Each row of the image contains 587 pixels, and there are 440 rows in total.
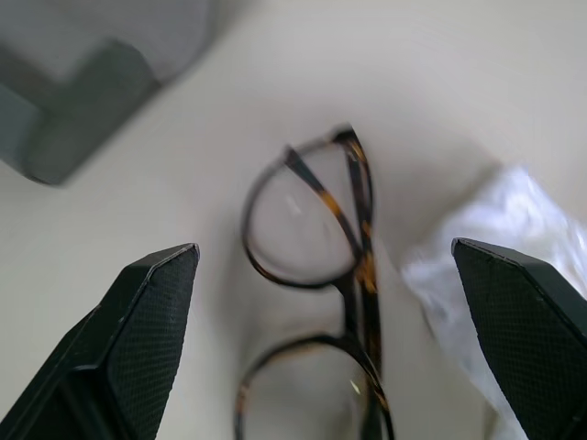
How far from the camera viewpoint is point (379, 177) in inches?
5.67

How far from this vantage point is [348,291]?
129mm

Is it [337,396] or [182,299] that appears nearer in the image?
[182,299]

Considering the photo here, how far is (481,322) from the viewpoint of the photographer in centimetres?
8.5

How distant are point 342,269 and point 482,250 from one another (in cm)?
5.4

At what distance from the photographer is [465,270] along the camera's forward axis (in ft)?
0.307

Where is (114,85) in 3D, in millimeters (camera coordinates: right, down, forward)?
(-69, -53, 143)

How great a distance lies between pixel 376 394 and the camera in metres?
0.115

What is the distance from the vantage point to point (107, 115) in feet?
0.468

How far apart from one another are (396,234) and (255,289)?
56 mm

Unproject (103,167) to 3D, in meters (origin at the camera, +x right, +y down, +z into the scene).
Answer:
(-0.071, -0.020, 0.138)

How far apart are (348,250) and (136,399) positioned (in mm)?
88

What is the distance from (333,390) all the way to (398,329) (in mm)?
30

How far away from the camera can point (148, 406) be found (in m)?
0.067

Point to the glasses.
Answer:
(322, 274)

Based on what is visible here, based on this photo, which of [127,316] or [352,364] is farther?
[352,364]

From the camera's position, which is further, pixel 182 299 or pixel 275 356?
pixel 275 356

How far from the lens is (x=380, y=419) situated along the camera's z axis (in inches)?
4.40
